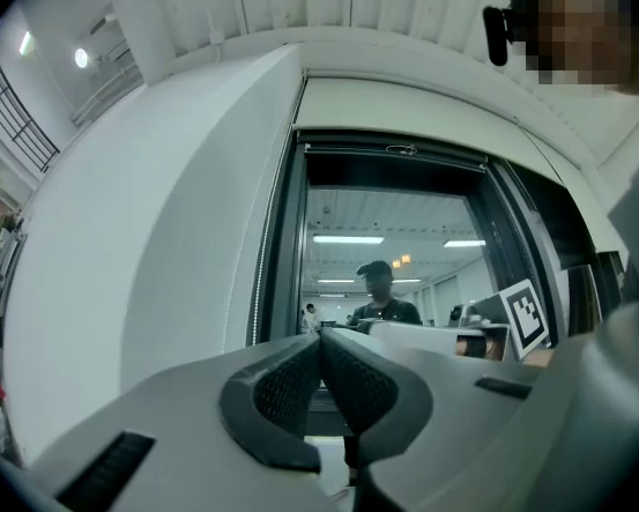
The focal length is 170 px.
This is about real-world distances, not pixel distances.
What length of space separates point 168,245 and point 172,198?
4.6 centimetres

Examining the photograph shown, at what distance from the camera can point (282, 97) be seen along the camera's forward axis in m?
0.433

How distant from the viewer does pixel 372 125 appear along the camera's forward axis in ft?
1.648

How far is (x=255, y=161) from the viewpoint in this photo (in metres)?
0.321

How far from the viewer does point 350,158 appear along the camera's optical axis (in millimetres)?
558

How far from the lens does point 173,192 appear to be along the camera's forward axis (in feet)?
0.441

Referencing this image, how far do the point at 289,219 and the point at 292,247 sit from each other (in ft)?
0.262

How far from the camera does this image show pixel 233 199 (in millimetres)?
254

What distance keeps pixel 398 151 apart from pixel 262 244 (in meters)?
0.560

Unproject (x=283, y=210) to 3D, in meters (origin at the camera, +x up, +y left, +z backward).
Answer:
(0.117, 0.093, -0.436)

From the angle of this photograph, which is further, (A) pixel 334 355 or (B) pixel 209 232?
(B) pixel 209 232

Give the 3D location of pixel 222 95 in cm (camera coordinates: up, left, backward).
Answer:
(26.2, 16.0, -19.7)

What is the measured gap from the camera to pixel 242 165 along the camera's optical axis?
0.266 metres

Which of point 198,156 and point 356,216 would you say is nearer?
point 198,156

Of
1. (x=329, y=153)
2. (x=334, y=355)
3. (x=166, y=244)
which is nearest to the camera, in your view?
(x=334, y=355)

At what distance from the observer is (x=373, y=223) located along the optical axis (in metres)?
2.749

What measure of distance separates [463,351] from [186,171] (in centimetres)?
31.3
